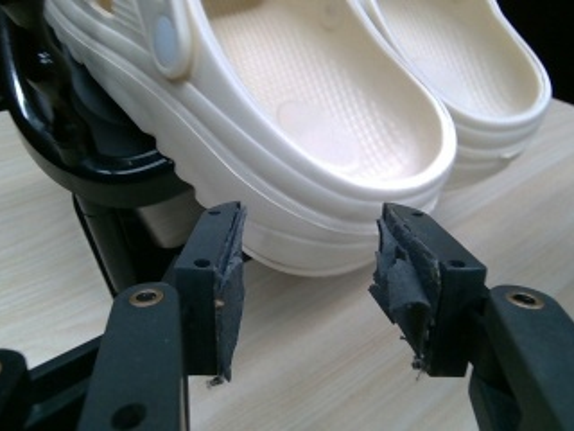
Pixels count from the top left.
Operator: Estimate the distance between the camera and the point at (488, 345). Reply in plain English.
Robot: From the lens, the point at (488, 345) is about 7.0 cm away.
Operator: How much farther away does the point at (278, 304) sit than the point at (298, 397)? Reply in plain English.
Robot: Taking the point at (298, 397) as the reference, the point at (278, 304) is farther away by 4.4 cm.
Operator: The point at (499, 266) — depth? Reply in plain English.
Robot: The point at (499, 266) appears at a camera distance of 27.6 cm.
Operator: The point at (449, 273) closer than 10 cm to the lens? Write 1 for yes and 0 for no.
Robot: 1
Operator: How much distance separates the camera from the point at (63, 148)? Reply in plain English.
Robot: From the viewpoint of this photo, the point at (63, 148) is 16.8 cm away.
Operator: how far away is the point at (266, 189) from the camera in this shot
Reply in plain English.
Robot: The range from the camera to the point at (266, 189) is 14.5 cm.
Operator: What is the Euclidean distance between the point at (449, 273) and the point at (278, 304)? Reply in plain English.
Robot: The distance from the point at (449, 273) to the point at (278, 304) is 18.5 cm.
